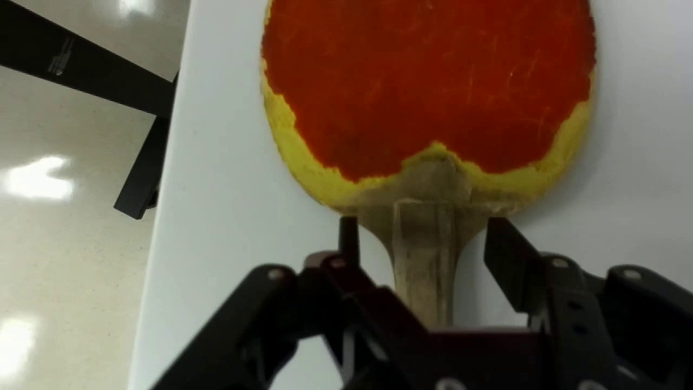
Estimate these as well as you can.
[request] The surface at 337,91: less than 370mm from camera?
[1] No [2] Yes
[reply] 2
[request] If I'm looking through this camera, how far away is the surface at 27,157?
[1] 555mm [2] 1111mm
[reply] 2
[request] Depth-wise, which is further back, the surface at 548,163 or the surface at 53,206?
[1] the surface at 53,206 [2] the surface at 548,163
[reply] 1
[request] Give an estimate of the distance between the surface at 337,91 and the surface at 660,197.
[1] 283mm [2] 154mm [3] 522mm [4] 83mm
[reply] 2
[request] Less than 510mm between the lens and the surface at 35,255?
[1] No [2] Yes
[reply] 1
[request] how far away is the surface at 594,193 from the camera in this shot
[1] 182mm [2] 662mm [3] 95mm [4] 347mm
[reply] 1
